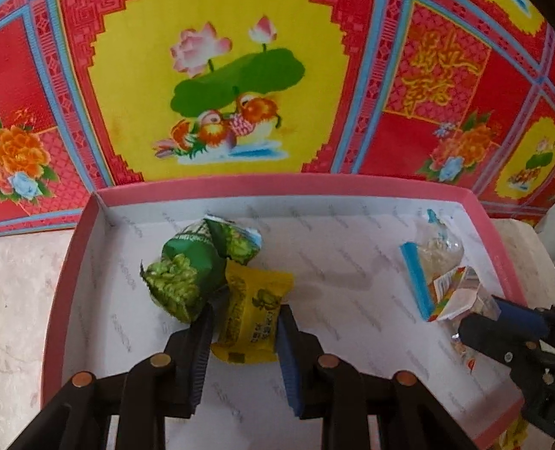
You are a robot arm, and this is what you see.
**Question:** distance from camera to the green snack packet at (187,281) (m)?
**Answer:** Approximately 0.098m.

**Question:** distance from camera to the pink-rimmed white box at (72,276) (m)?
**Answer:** Approximately 0.098m.

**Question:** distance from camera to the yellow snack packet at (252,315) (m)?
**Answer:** Approximately 0.104m.

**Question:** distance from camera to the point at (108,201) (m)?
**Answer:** Approximately 0.130m.

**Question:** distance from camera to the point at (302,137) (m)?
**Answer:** Approximately 0.131m.

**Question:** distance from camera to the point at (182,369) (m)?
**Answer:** Approximately 0.070m.

